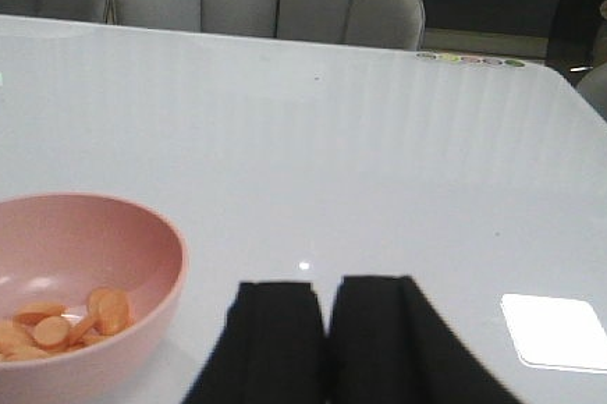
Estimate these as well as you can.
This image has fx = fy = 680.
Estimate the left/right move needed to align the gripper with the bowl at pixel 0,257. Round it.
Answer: 17 centimetres to the left
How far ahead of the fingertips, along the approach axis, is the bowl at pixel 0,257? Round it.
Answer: 22 centimetres
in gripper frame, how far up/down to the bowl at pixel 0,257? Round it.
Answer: 11 centimetres down
